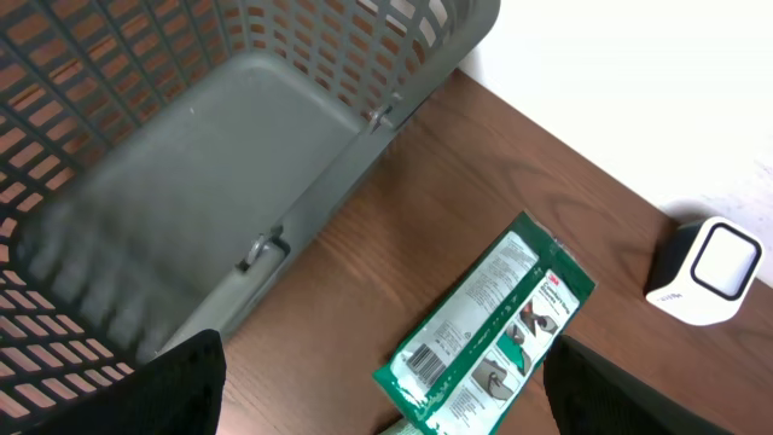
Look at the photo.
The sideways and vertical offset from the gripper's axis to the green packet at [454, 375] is 7.1 centimetres to the right and 26.7 centimetres down.
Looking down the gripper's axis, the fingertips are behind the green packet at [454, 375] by 23.5 centimetres.
